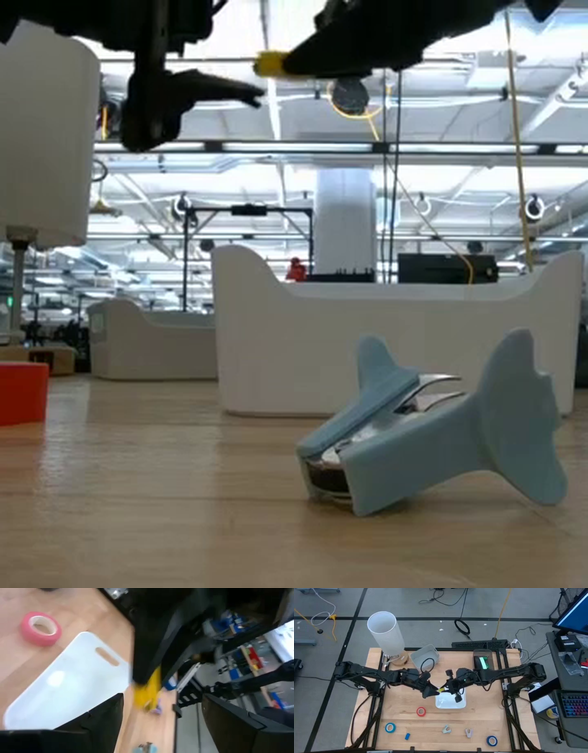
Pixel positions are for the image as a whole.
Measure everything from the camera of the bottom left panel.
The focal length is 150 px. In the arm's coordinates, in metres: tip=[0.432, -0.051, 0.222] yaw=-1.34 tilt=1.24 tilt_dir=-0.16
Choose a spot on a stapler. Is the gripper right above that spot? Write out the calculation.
Stapler: pixel (147, 687)
Going straight down, the gripper lands at: (154, 701)
Offset right in the image ≈ -0.010 m
Offset up in the image ≈ 0.006 m
Image right, in the arm's axes = (cos(yaw), sin(yaw)) = (cos(-1.34), sin(-1.34)) = (0.229, -0.973)
Image up, in the arm's axes = (-sin(yaw), cos(yaw)) = (0.973, 0.229)
Move = offset right × image right + offset up × image up = -0.010 × (0.229, -0.973) + 0.006 × (0.973, 0.229) = (0.004, 0.011) m
Target = tip + move = (0.432, -0.051) + (0.004, 0.011) = (0.436, -0.040) m
Distance to move = √(0.004² + 0.011²) = 0.012 m
Lined up (within 0.02 m)? 0.012 < 0.02, so yes
